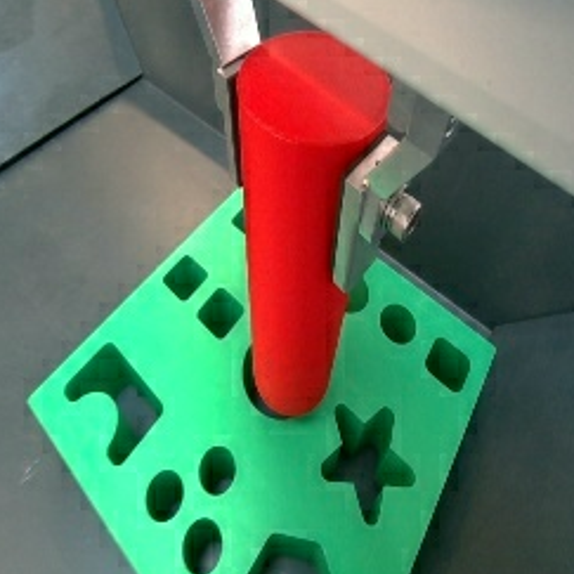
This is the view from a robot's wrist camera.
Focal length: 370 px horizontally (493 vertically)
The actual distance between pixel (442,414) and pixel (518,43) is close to 21 cm.
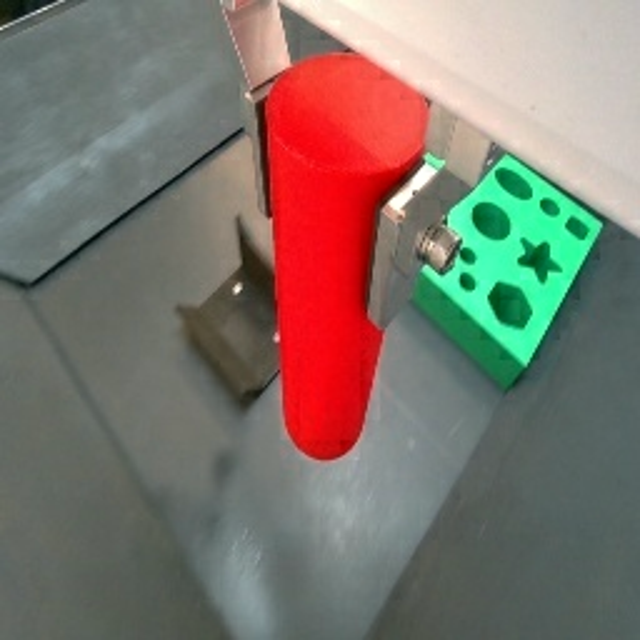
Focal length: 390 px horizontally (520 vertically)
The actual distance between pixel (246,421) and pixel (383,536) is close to 17 cm.
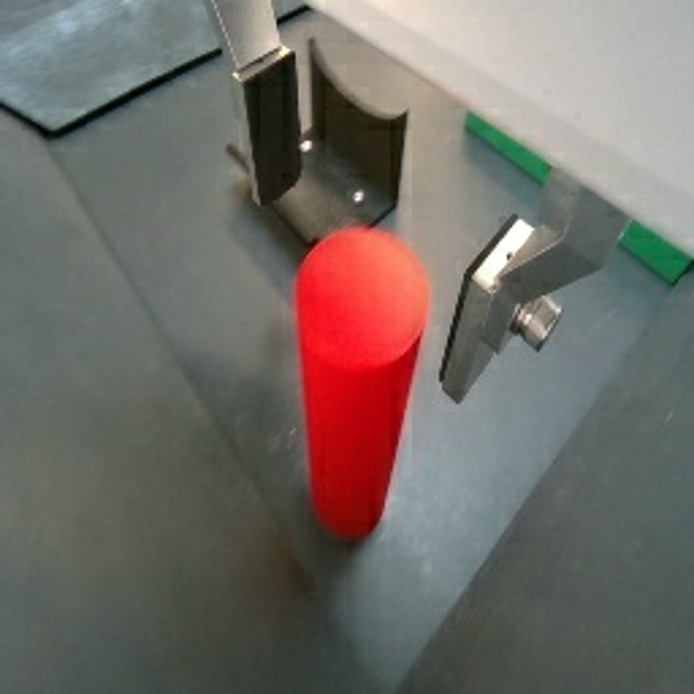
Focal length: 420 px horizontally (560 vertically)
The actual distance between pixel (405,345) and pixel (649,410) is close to 21 cm.
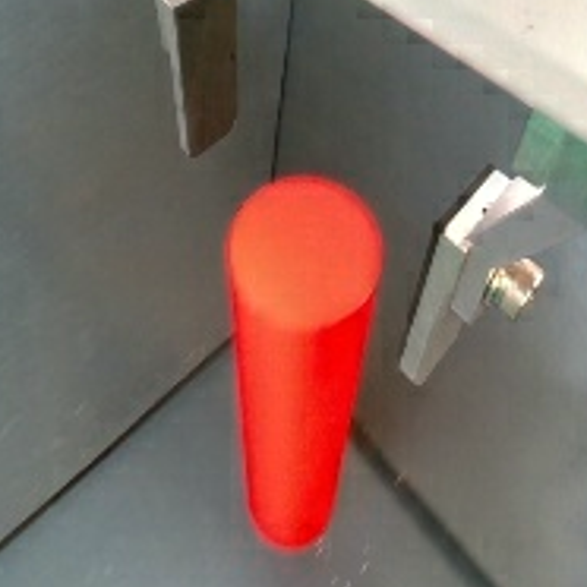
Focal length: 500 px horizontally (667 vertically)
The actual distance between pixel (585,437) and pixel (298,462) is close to 14 cm.
